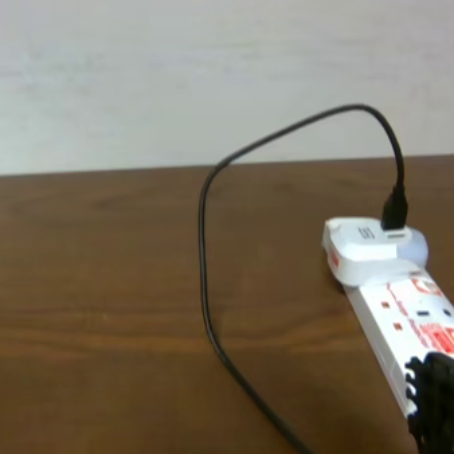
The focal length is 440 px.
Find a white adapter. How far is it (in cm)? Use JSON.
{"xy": [411, 321], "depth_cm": 30.1}
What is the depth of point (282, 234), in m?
0.456
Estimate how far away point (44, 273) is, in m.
0.423
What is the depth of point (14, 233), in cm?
49.5
